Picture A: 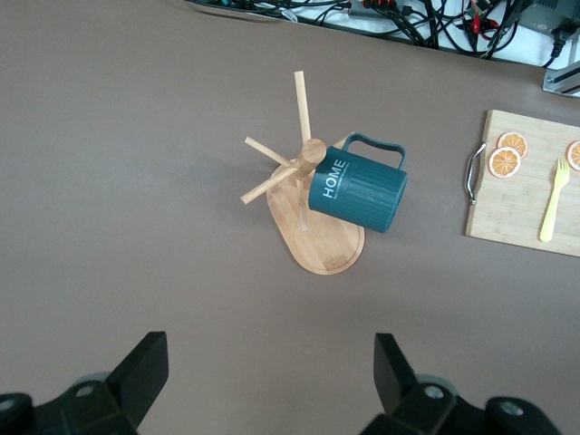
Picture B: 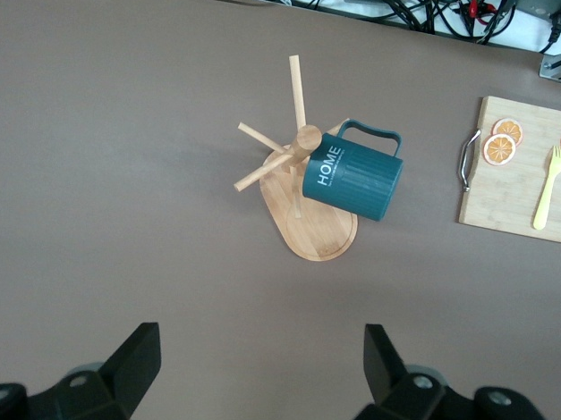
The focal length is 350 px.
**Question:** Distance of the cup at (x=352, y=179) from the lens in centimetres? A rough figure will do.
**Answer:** 38 centimetres

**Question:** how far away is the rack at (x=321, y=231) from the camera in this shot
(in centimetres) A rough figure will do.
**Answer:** 62 centimetres

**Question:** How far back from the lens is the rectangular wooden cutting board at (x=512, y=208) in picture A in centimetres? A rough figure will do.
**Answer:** 65 centimetres

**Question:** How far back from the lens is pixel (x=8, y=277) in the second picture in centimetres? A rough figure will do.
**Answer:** 60 centimetres

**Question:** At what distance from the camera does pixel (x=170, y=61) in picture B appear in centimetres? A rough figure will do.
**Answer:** 60 centimetres

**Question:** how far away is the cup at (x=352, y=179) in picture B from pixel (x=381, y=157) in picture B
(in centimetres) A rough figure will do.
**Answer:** 4 centimetres

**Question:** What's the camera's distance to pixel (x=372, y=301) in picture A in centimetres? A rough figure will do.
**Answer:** 65 centimetres

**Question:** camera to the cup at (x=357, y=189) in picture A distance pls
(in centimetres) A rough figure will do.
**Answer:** 39 centimetres

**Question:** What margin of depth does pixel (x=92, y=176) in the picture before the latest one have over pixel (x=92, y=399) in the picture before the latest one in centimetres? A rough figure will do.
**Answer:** 51 centimetres

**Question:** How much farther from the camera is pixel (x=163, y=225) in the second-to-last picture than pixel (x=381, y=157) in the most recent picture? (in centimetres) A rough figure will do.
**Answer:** 23 centimetres

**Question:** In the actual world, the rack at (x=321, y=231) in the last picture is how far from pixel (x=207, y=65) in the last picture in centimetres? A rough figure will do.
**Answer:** 36 centimetres

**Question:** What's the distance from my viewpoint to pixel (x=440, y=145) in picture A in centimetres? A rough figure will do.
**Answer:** 65 centimetres

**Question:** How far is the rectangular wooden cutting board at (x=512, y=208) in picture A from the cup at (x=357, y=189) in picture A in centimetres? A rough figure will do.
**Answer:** 42 centimetres

